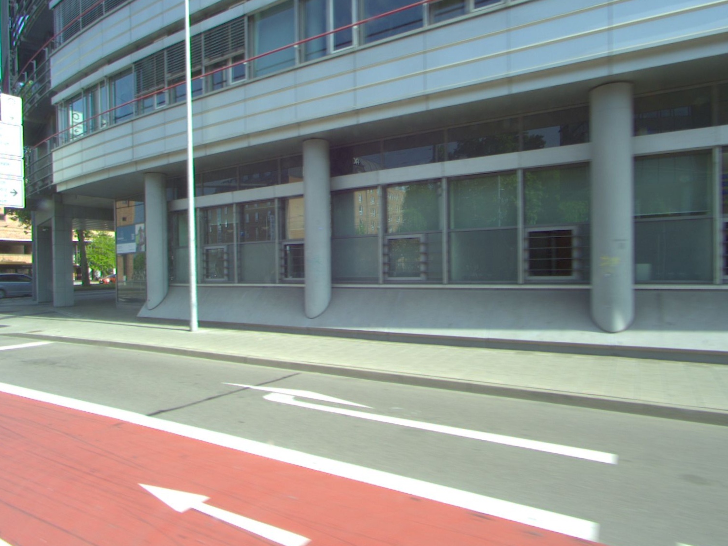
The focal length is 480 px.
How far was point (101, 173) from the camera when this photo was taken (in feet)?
47.9

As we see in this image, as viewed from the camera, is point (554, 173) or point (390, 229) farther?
point (390, 229)

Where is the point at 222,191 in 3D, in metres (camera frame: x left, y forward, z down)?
(4.03, 13.40, -2.23)

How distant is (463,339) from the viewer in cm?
901

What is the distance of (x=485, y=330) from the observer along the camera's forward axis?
29.2ft

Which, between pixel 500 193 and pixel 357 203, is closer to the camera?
pixel 500 193

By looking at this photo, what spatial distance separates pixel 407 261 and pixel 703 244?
538 centimetres

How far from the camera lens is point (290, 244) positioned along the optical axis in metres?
12.2

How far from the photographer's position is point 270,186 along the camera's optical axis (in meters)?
12.6

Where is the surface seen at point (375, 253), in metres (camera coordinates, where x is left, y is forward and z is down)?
(-0.25, 11.08, -0.43)

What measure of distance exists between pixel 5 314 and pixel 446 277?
1709 centimetres

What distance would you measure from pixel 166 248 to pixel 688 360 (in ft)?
42.4

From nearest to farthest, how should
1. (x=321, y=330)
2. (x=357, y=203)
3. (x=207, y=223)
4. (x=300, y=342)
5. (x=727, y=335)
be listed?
(x=727, y=335) → (x=300, y=342) → (x=321, y=330) → (x=357, y=203) → (x=207, y=223)

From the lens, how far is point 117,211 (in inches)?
732

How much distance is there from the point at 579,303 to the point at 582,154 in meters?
2.58

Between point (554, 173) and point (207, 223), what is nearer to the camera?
point (554, 173)

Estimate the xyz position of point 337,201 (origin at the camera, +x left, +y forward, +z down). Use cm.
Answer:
(67, 1176, -170)

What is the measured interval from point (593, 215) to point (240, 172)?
8.91 m

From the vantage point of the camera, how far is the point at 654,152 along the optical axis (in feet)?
27.1

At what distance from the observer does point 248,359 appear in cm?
830

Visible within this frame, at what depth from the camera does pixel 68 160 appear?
1589cm

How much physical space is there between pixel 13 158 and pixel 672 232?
78.9 feet

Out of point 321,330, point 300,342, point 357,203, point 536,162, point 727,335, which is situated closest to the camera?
point 727,335
